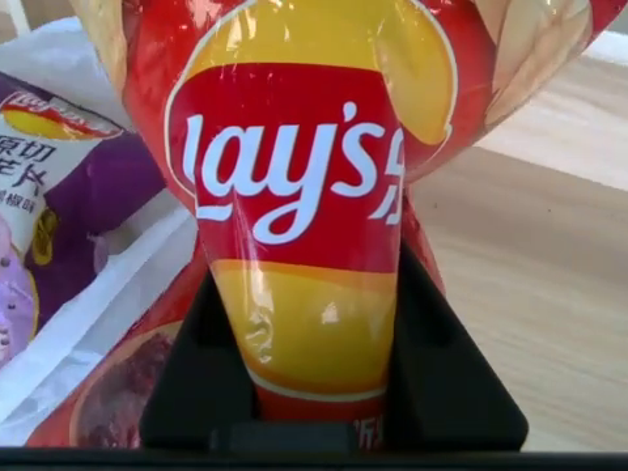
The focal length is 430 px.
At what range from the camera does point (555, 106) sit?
16.57 inches

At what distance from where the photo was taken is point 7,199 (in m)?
0.200

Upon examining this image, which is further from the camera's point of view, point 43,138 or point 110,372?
point 43,138

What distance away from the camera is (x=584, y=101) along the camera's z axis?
0.412 metres

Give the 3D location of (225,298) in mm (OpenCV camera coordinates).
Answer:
(-15, 11, 70)

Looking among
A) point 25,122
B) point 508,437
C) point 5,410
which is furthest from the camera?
point 25,122

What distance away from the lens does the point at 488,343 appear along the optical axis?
34.0 cm

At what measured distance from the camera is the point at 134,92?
0.079 m

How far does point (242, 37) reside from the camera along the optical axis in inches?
2.55

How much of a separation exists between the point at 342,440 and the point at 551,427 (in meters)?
0.314

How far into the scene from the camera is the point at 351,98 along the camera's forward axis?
64mm

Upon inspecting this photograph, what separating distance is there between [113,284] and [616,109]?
447 mm

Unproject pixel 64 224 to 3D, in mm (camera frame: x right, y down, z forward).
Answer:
(-146, -6, 239)

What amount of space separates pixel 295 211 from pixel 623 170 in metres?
0.496

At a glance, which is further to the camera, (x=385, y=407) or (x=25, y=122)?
(x=25, y=122)

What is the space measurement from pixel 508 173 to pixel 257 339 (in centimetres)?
46.2

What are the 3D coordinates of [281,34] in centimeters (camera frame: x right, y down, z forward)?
(-0.5, -3.0, 6.4)

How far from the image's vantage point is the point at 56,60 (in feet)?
1.011

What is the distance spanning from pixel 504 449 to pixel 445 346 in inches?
0.74

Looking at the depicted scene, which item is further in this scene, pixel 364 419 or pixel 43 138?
pixel 43 138

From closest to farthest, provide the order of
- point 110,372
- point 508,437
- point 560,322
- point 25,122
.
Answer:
1. point 508,437
2. point 110,372
3. point 25,122
4. point 560,322

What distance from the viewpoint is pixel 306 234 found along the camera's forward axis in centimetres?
6.3

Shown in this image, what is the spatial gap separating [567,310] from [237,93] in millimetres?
391
